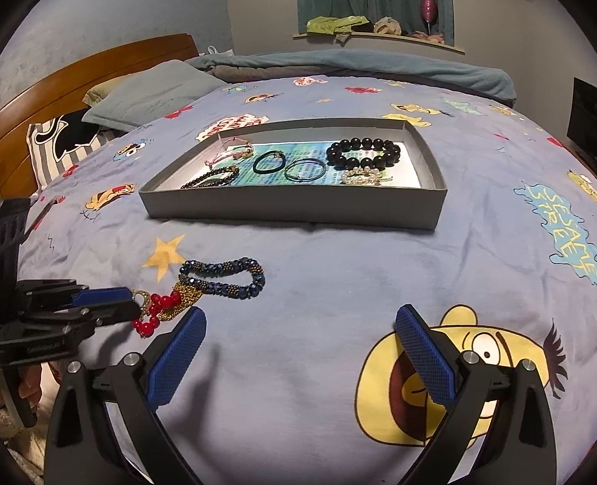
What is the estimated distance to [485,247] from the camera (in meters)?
0.139

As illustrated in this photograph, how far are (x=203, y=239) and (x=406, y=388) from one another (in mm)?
185

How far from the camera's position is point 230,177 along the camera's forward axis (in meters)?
0.262

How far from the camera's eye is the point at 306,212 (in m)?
0.179

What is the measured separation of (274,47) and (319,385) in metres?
2.623

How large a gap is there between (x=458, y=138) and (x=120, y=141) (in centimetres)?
92.5

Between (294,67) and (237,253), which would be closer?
(237,253)

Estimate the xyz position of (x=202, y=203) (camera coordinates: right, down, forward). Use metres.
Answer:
(-0.086, -0.035, 0.199)

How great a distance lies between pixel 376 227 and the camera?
0.560 ft

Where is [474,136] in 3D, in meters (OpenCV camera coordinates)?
(0.328, -0.197, 0.318)

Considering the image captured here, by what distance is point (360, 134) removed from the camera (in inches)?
11.69

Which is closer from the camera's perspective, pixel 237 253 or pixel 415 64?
pixel 237 253

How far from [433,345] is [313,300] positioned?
0.077 metres

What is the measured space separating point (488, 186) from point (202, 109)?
80.0cm

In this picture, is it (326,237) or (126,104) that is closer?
(326,237)

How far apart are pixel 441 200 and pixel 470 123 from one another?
453mm

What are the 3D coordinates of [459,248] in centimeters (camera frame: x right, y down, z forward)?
(11.6, 0.4, 14.2)

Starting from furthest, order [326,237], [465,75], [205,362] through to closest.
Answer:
[465,75] > [326,237] > [205,362]

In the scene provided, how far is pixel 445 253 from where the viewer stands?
14.0cm

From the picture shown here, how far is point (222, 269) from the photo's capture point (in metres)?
0.164

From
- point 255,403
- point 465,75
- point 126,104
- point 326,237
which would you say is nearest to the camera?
point 255,403

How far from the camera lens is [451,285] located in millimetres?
123

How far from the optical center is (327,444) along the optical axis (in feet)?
0.276
